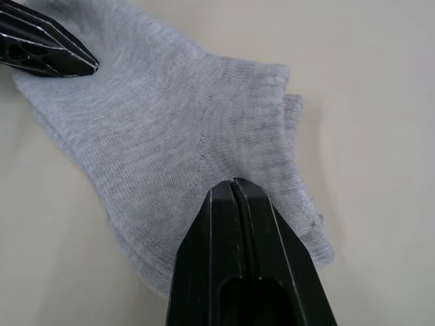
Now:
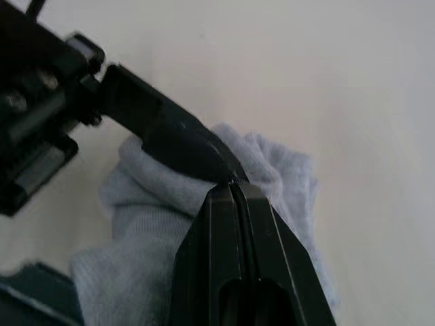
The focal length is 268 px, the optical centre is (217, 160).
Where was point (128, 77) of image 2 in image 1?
moved
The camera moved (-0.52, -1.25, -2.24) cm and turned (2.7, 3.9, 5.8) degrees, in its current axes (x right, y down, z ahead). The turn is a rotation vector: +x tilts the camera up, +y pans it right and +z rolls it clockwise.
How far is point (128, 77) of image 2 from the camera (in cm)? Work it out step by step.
In image 1: it moved, so can't triangulate
Estimated depth ≈ 11.5 cm
